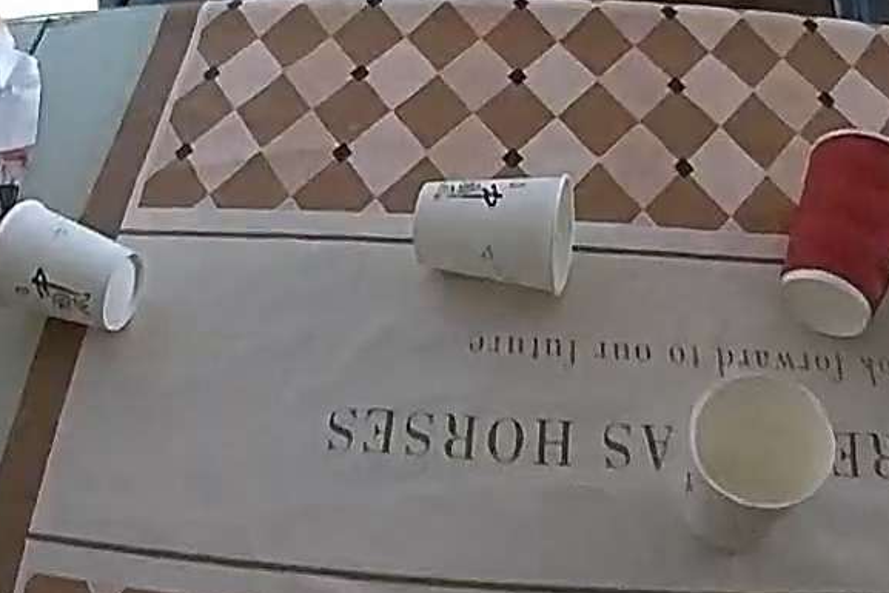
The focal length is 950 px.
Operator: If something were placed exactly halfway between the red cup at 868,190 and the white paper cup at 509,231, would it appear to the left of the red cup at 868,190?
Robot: Yes.
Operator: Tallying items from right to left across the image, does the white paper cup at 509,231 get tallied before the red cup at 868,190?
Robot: No.
